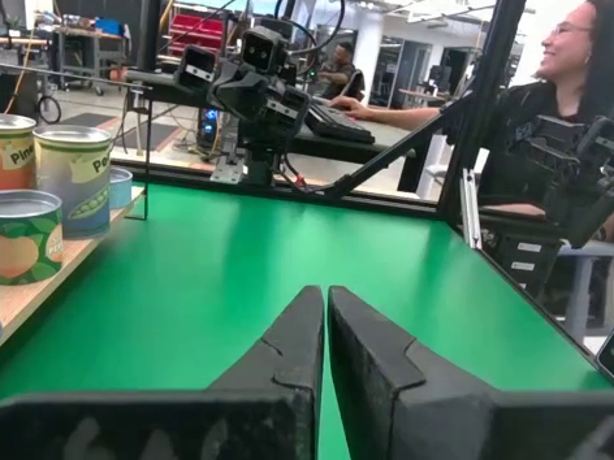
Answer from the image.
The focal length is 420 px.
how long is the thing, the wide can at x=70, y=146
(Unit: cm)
10.8

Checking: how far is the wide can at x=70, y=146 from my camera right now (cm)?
37.3

